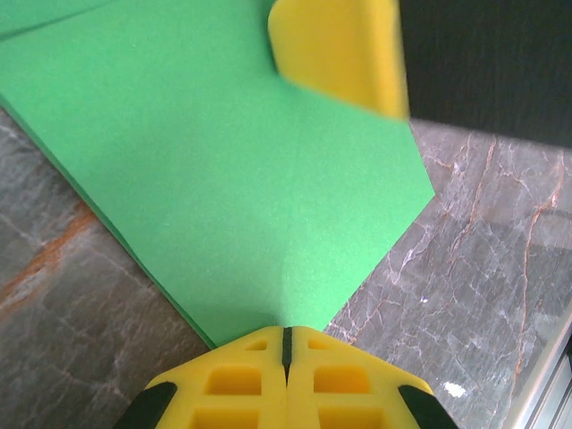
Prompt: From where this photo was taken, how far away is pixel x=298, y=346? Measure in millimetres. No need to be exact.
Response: Pixel x=298, y=346 sits about 78 millimetres away.

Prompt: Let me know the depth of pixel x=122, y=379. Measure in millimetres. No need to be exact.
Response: Estimated at 73 millimetres.

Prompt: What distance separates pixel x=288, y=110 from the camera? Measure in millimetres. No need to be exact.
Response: Maybe 90 millimetres.

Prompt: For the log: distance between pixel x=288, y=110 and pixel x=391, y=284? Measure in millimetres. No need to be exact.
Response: ~70 millimetres

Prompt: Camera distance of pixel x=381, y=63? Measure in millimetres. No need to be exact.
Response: About 61 millimetres.

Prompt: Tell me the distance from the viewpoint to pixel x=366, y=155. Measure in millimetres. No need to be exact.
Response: It's 109 millimetres away.

